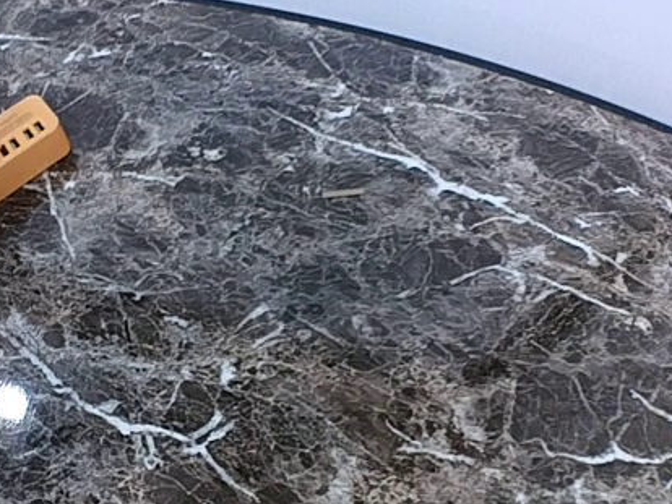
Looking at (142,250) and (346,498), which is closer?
(346,498)

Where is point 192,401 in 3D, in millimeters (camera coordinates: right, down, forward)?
(-85, 88, 314)

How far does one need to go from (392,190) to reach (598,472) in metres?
0.246

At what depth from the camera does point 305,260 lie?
1.204ft

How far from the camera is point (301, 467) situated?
0.304 m

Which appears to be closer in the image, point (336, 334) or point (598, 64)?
point (336, 334)

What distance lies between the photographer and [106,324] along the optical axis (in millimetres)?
328

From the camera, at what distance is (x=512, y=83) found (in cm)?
47.7

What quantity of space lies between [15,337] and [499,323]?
1.051ft

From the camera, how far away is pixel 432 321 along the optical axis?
35.8cm

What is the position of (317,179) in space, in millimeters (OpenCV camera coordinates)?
(-13, -52, 398)

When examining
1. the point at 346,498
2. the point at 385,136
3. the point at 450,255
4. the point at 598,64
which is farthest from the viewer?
the point at 598,64

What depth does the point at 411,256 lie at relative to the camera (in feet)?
1.241

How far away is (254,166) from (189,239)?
7.4cm

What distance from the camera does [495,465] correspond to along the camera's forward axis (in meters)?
0.318

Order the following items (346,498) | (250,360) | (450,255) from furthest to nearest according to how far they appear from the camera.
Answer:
(450,255), (250,360), (346,498)

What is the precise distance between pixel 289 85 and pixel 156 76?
0.111 meters

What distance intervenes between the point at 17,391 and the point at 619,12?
0.557 meters

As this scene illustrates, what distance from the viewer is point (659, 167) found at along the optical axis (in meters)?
0.458

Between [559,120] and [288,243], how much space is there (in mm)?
274

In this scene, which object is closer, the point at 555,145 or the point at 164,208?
the point at 164,208

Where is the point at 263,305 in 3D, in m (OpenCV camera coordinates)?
(-0.046, 0.034, 0.349)

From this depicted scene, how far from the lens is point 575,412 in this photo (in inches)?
13.37
